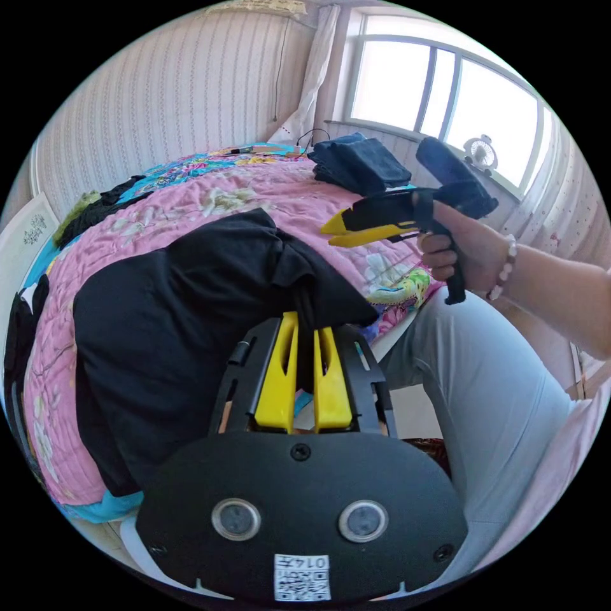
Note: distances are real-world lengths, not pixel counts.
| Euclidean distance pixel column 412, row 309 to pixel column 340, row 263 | 0.223 metres |
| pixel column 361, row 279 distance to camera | 0.358 metres |
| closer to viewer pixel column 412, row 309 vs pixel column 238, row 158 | pixel column 412, row 309 |
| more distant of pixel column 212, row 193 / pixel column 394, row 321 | pixel column 212, row 193 |
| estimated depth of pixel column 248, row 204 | 0.518 metres |
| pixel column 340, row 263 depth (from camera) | 0.370 metres |
